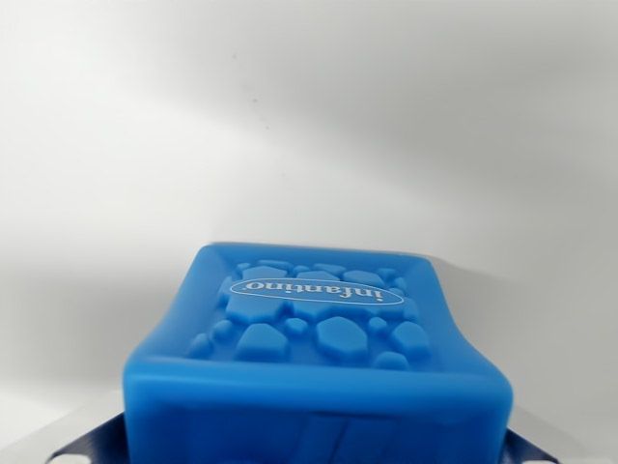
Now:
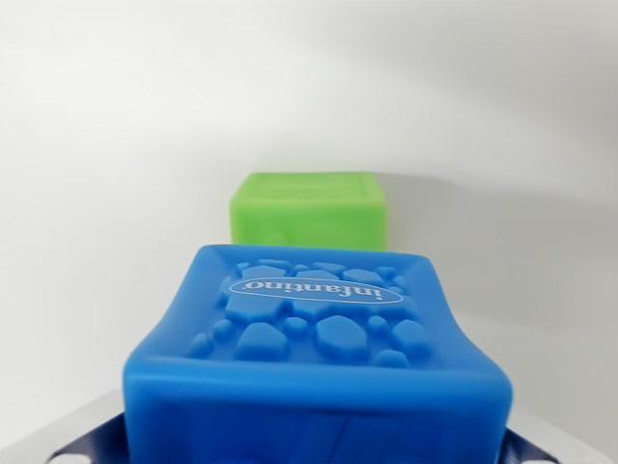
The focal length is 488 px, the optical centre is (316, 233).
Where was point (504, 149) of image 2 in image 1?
out of view
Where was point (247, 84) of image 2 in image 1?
out of view
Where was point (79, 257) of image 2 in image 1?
out of view
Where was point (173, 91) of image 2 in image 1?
out of view
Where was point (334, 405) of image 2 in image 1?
moved
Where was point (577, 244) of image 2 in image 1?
out of view
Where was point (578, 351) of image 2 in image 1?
out of view
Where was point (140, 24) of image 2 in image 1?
out of view
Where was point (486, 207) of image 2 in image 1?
out of view
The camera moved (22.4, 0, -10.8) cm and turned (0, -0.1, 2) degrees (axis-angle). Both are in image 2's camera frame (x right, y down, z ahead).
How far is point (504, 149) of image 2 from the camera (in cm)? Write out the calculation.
Match in image 1: out of view, so can't triangulate
Depth by eye ≈ 21.0 cm
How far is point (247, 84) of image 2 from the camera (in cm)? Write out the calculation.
Match in image 1: out of view, so can't triangulate
Depth by eye ≈ 20.3 cm
